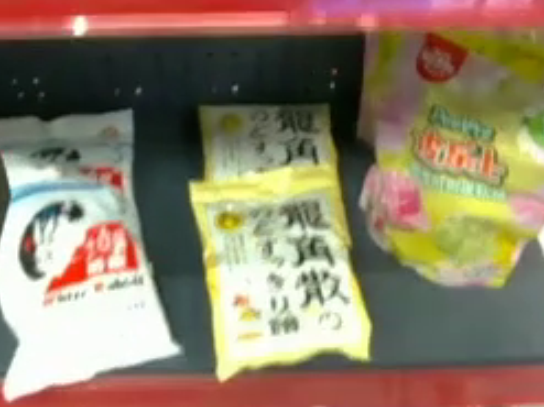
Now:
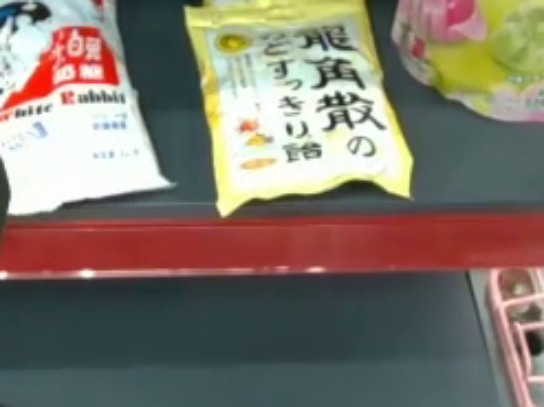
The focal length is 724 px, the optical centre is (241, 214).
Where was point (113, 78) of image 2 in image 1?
[133, 264]
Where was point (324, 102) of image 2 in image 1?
[302, 279]
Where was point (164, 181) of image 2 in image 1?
[175, 348]
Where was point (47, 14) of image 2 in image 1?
[81, 213]
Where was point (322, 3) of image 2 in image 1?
[302, 179]
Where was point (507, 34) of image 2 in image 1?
[446, 229]
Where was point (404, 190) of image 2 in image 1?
[364, 355]
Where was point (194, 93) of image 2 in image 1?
[198, 263]
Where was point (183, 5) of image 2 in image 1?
[188, 179]
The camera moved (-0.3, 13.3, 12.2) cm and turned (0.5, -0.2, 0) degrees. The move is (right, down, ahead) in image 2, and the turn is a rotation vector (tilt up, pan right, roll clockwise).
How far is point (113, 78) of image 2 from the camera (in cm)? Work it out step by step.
Match in image 1: (133, 264)
Lens distortion: small
Without the rotation = (133, 264) rotated by (-0.5, 0.2, 0) degrees = (136, 270)
Parallax in y = 270 - 78 = 192 px
Pixels from centre = 270 - 214 = 56 px
Depth = (focal length · move down - pixels from centre · move ahead) / parallax = (724 · 13.3 - 56 · 12.2) / 192 = (9629.2 - 683.2) / 192 = 8946 / 192 = 46.6 cm
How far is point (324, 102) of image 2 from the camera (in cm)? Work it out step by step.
Match in image 1: (302, 279)
Lens distortion: small
Without the rotation = (302, 279) rotated by (-0.5, 0.2, 0) degrees = (305, 285)
Parallax in y = 285 - 102 = 183 px
Pixels from centre = 285 - 214 = 71 px
Depth = (focal length · move down - pixels from centre · move ahead) / parallax = (724 · 13.3 - 71 · 12.2) / 183 = (9629.2 - 866.2) / 183 = 8763 / 183 = 47.9 cm
